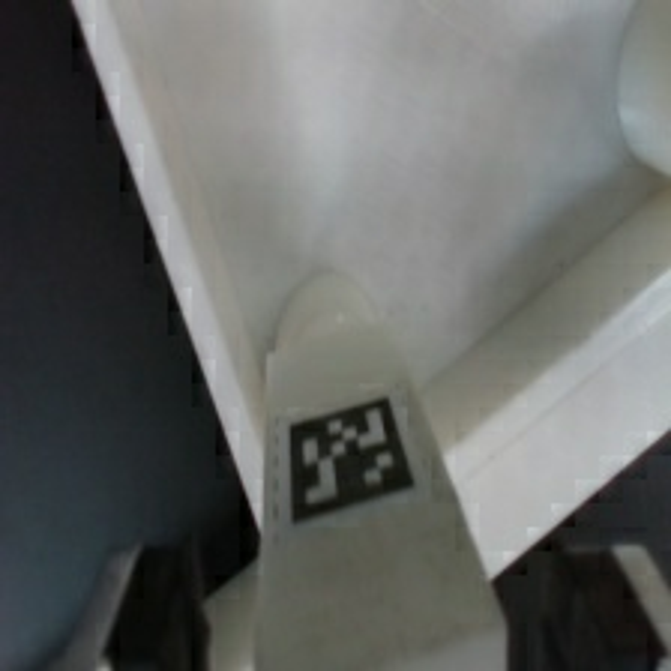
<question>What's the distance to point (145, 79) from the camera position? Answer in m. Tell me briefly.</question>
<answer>Close to 0.110 m.</answer>
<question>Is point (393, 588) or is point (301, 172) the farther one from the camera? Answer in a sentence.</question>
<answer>The farther one is point (301, 172).</answer>
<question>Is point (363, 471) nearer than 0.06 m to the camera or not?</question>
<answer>Nope.</answer>
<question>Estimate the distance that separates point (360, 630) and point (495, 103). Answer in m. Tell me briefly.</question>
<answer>Somewhere around 0.107 m.</answer>
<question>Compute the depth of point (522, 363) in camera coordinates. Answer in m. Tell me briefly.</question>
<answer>0.133 m, roughly.</answer>
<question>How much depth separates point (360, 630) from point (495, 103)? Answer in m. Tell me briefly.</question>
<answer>0.078 m behind.</answer>
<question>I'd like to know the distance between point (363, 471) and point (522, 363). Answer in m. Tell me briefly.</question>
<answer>Looks like 0.072 m.</answer>
